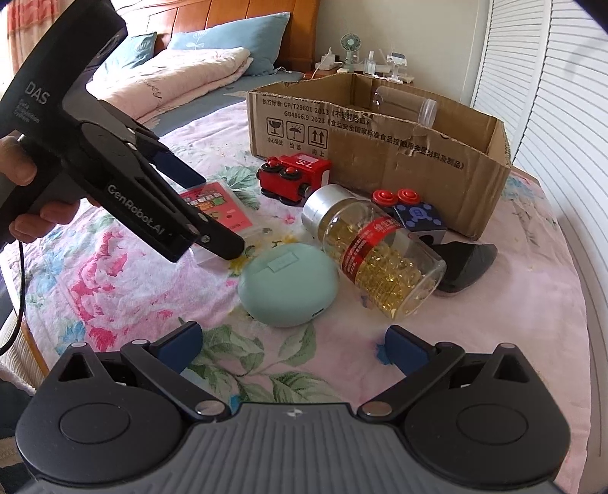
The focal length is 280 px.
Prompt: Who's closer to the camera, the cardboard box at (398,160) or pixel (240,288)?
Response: Pixel (240,288).

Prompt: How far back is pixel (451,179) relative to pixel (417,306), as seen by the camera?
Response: 3.5cm.

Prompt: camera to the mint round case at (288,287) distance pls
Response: 15.0cm.

